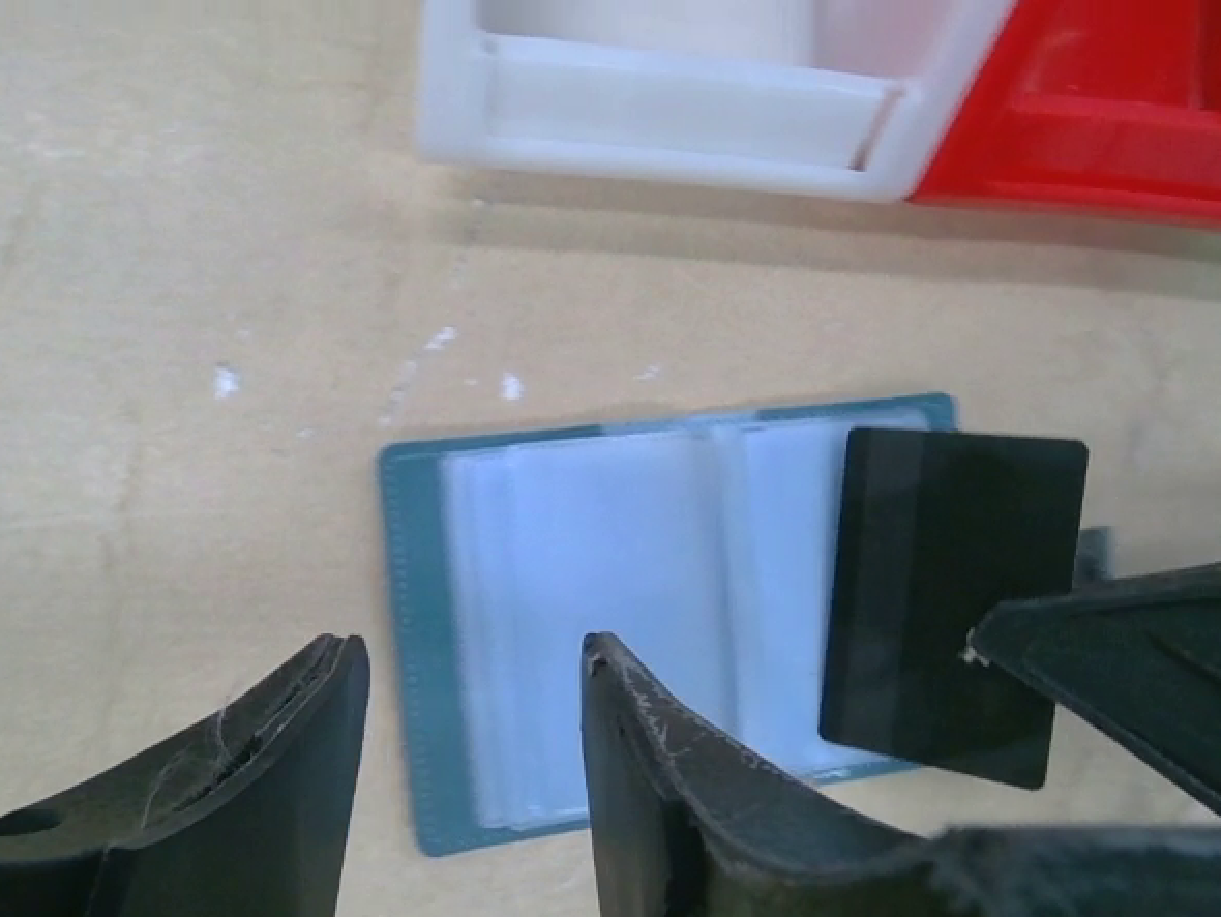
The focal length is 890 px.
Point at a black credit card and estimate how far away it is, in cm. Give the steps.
Pixel: (963, 501)
Edges: (933, 764), (969, 435)
Size in the image = sqrt((969 - 933)^2 + (764 - 435)^2) = 331 px
True size ≈ 8.3 cm
Distance from the camera = focal length * true size / size in the image = 890 * 8.3 / 331 = 22.3 cm
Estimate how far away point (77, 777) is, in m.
0.214
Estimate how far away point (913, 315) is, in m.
0.249
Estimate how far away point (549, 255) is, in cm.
23.2
